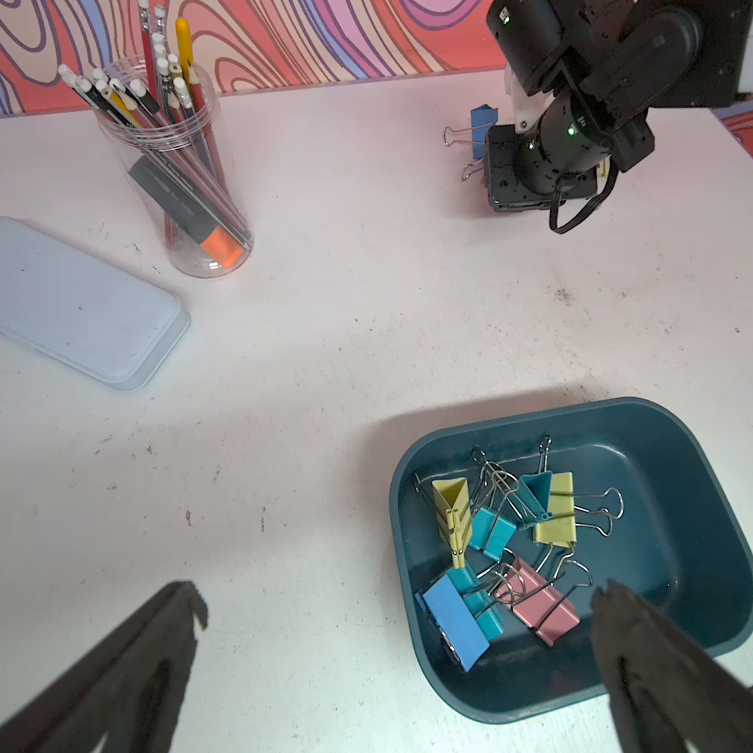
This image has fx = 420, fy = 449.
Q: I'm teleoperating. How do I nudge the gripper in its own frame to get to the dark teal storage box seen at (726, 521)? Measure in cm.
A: Right by 24.1 cm / down by 13.9 cm / forward by 16.2 cm.
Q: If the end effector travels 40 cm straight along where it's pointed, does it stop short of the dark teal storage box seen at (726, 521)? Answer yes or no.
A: No.
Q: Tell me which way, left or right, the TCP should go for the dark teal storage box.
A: Right.
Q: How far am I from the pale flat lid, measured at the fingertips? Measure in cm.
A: 39.7 cm.
